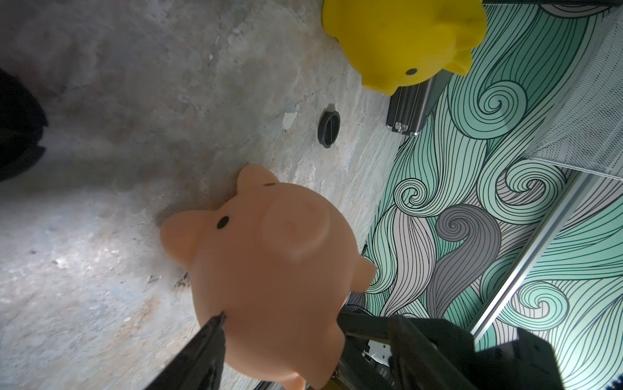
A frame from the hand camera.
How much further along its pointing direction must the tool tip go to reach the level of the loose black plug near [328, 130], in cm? About 18.5 cm.
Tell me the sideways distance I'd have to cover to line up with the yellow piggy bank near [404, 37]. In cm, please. 6.4 cm right.
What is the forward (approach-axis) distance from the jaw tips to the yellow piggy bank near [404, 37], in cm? About 11.0 cm.
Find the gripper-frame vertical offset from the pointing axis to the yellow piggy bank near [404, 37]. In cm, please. 11.2 cm up.
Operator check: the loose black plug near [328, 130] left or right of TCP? Right.
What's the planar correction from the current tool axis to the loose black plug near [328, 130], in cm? 2.4 cm right, 4.2 cm up.
